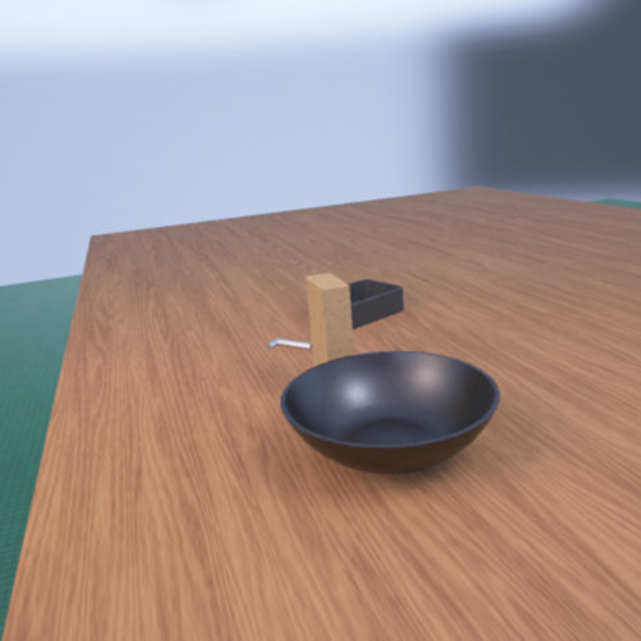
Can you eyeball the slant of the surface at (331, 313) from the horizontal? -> ~89°
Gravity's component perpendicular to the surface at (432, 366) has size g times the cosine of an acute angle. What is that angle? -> ~64°
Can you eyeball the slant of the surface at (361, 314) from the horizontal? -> ~90°
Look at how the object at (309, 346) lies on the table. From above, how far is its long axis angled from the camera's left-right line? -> ~32°
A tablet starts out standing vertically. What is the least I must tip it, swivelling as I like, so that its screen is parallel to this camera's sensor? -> ~18°
